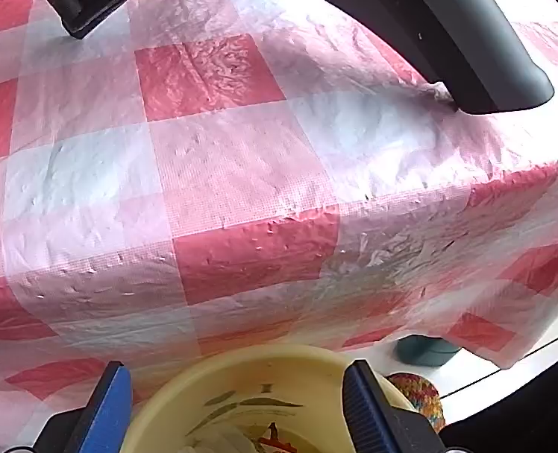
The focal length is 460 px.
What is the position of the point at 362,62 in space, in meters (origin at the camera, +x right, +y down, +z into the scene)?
(0.041, -0.078, 0.206)

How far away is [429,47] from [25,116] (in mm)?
169

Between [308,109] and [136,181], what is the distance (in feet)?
0.244

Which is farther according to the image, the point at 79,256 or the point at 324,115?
the point at 324,115

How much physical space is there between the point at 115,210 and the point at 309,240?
2.65 inches

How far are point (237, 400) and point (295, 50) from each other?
29.0 cm

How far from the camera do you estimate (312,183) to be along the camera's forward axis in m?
0.161

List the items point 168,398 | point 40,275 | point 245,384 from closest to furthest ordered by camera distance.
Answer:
point 40,275
point 168,398
point 245,384

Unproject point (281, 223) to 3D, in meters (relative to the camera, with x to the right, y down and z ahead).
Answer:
(0.001, -0.001, 0.154)

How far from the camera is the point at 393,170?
0.168 metres

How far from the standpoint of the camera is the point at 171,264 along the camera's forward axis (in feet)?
0.485

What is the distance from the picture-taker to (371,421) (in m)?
0.096

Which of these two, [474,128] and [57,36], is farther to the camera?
[57,36]

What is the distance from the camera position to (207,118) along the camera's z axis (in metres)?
0.176

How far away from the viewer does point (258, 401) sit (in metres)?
0.394

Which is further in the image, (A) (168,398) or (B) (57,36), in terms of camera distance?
(A) (168,398)

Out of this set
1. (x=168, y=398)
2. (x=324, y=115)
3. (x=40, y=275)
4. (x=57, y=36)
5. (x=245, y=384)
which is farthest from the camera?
(x=245, y=384)

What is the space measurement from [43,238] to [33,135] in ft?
0.175

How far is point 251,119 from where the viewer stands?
0.581 feet

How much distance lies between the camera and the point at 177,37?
0.684 feet

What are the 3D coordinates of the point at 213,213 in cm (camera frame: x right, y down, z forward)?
(-2.1, -0.4, 15.0)

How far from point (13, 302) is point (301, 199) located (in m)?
0.106

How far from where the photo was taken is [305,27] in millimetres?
220
